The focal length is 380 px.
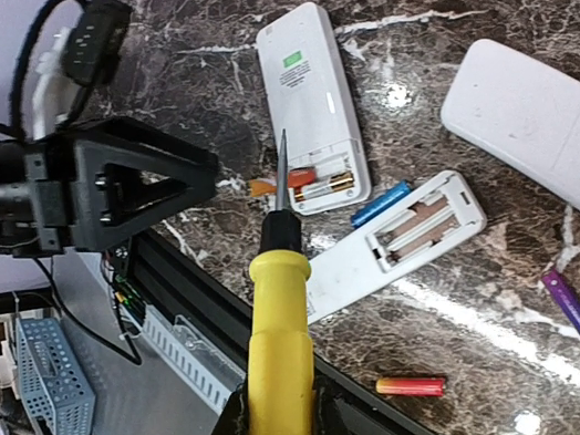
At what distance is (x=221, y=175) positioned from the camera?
30.7 cm

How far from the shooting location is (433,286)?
203mm

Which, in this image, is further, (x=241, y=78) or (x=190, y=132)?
(x=190, y=132)

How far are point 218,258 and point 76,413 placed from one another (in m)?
0.46

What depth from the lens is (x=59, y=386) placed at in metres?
0.49

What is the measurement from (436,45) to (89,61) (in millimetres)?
199

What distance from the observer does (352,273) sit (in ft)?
0.69

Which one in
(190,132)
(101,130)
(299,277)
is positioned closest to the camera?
(299,277)

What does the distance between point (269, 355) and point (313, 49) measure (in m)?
0.20

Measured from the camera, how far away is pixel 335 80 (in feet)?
0.71

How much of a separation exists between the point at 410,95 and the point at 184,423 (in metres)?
0.38

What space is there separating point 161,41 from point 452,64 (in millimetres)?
305

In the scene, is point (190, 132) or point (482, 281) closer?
point (482, 281)

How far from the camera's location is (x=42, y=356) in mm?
517

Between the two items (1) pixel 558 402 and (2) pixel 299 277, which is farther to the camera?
(1) pixel 558 402

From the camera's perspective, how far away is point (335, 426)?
7.2 centimetres

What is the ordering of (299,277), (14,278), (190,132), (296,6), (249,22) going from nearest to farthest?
(299,277) → (296,6) → (249,22) → (190,132) → (14,278)

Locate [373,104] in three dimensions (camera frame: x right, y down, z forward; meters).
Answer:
(0.051, -0.068, 0.220)

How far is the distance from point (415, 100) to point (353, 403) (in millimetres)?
200

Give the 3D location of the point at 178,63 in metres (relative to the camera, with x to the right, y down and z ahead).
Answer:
(-0.109, -0.151, 0.341)

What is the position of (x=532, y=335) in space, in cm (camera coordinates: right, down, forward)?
(12.9, 6.3, 16.7)

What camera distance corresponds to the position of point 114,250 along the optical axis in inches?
16.25

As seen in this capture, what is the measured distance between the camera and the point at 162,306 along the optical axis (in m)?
0.37
